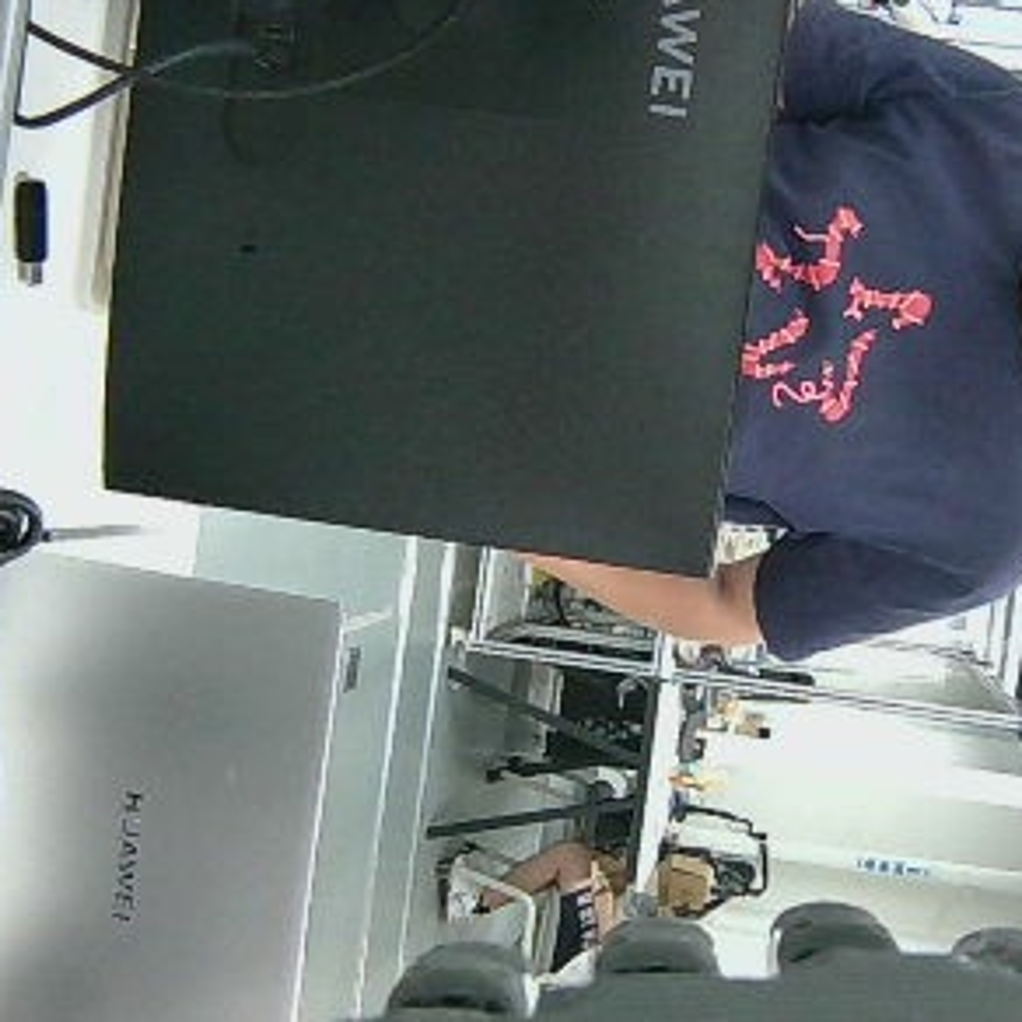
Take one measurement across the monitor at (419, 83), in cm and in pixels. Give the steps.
Real size ≈ 30.5 cm
Edge pixels: (136, 44), (767, 132)
Size in the image = √((767 − 136)² + (132 − 44)²) = 637 px
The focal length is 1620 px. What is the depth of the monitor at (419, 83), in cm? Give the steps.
Distance = focal length × real size / size in the image = 1620 × 30.5 / 637 = 77.6 cm
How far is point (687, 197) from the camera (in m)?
0.74
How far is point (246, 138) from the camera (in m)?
0.77
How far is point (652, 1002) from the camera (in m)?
0.10
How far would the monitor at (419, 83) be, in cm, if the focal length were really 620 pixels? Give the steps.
Distance = focal length × real size / size in the image = 620 × 30.5 / 637 = 29.7 cm
